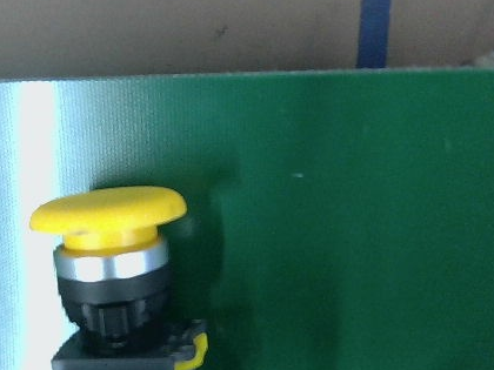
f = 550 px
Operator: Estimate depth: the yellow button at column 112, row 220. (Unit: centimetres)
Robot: 13.1 cm
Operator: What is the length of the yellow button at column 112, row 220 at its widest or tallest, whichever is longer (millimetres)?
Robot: 38 mm
